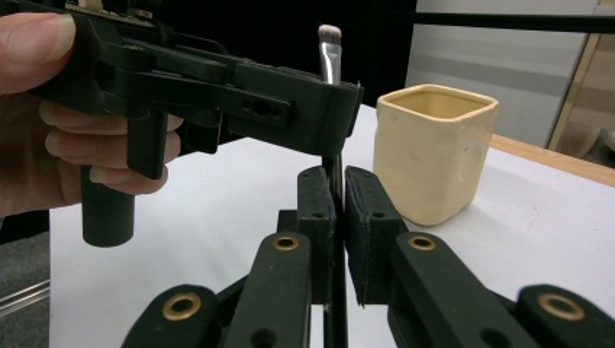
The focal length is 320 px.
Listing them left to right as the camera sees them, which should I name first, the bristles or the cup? The bristles
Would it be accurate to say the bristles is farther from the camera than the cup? No
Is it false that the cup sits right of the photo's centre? No
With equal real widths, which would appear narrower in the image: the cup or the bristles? The cup
